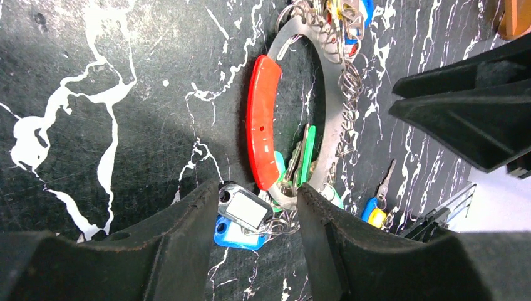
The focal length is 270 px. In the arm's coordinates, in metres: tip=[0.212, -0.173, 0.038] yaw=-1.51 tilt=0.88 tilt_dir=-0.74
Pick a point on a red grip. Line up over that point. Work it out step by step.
Red grip: pixel (266, 72)
Where the gripper would land: (230, 172)
Gap right in the picture ≈ 0.021 m
Gap up in the picture ≈ 0.059 m
Picture right, in the arm's axes = (cos(yaw), sin(yaw)) = (cos(-1.51), sin(-1.51)) = (0.061, -0.998)
Picture up, in the arm's axes = (-sin(yaw), cos(yaw)) = (0.998, 0.061)
Move = gap right * picture right + gap up * picture up = 0.021 * (0.061, -0.998) + 0.059 * (0.998, 0.061) = (0.060, -0.017) m
New position = tip + move = (0.212, -0.173) + (0.060, -0.017) = (0.272, -0.190) m
Distance to move = sqrt(0.060^2 + (-0.017)^2) = 0.062 m
Already lined up (within 0.02 m)? 0.062 >= 0.02, so no
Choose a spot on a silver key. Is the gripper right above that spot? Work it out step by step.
Silver key: pixel (384, 186)
Where the gripper would land: (230, 172)
Gap right in the picture ≈ 0.213 m
Gap up in the picture ≈ -0.072 m
Picture right, in the arm's axes = (cos(yaw), sin(yaw)) = (cos(-1.51), sin(-1.51)) = (0.061, -0.998)
Picture up, in the arm's axes = (-sin(yaw), cos(yaw)) = (0.998, 0.061)
Move = gap right * picture right + gap up * picture up = 0.213 * (0.061, -0.998) + (-0.072) * (0.998, 0.061) = (-0.059, -0.217) m
New position = tip + move = (0.212, -0.173) + (-0.059, -0.217) = (0.153, -0.390) m
Distance to move = sqrt((-0.059)^2 + (-0.217)^2) = 0.225 m
Lined up (within 0.02 m)? 0.225 >= 0.02, so no
